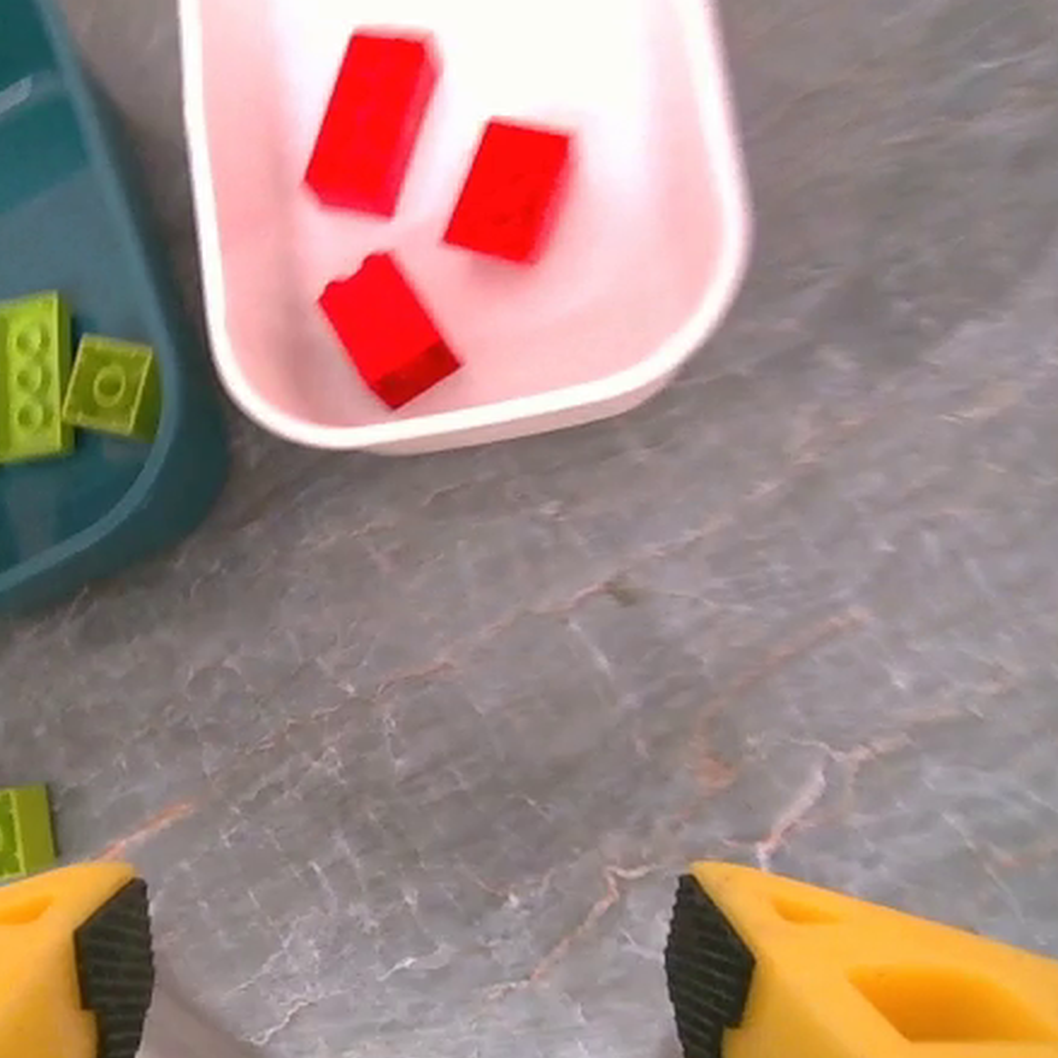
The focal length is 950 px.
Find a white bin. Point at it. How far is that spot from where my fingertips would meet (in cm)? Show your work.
Where the fingertips would meet: pixel (408, 905), depth ≈ 9.3 cm
White bin: pixel (625, 319), depth ≈ 32.5 cm
Ahead = object depth - fingertip depth = 32.5 - 9.3 = 23.2 cm
Right of the fingertips ≈ 7.6 cm
Down from the fingertips ≈ -11.5 cm
Straight-line distance = √(ahead² + right² + down²) = √(23.2² + 7.6² + (-11.5)²) = 27.0 cm
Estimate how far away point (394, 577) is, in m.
0.340
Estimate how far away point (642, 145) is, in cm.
33.1
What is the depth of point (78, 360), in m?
0.358
